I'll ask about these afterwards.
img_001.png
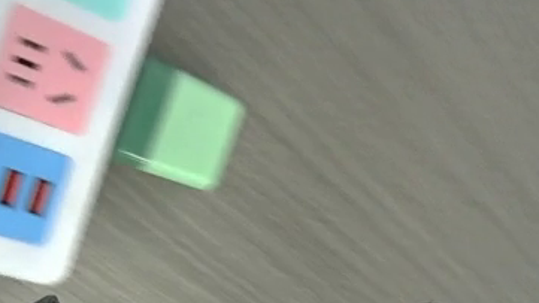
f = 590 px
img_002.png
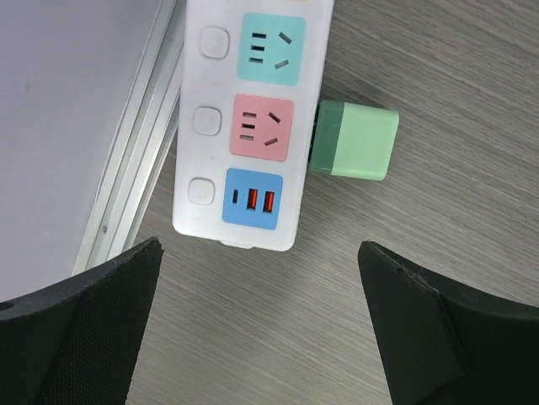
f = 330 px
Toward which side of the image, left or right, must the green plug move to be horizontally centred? left
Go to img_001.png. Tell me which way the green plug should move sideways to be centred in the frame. right
